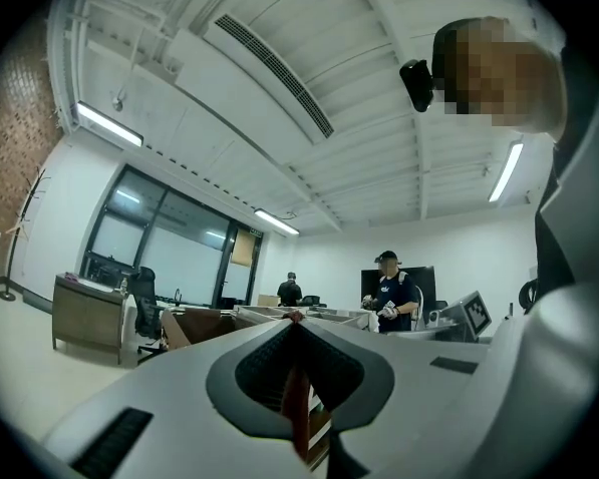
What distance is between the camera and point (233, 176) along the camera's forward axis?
8.617 feet

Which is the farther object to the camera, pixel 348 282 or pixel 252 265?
pixel 252 265

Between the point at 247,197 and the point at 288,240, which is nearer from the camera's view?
the point at 247,197

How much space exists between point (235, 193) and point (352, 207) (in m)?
2.633

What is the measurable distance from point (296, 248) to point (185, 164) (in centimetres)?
354.3

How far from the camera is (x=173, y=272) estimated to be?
2.454 metres

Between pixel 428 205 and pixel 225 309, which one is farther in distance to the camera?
pixel 225 309

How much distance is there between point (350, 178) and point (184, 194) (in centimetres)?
340.3

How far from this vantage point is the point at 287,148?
153.8 cm

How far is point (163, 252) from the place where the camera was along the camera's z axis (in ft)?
7.676

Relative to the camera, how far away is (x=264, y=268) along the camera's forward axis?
393.1 cm

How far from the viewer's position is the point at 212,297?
3056mm

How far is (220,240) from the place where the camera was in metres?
3.448

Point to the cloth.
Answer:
(297, 410)

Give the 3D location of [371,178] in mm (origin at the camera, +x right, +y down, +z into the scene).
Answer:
(1201, -1017, 2298)

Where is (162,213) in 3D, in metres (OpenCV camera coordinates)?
(-2.728, -0.528, 2.378)

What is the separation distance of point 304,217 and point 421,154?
2899mm

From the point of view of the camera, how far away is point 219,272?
327.6 centimetres
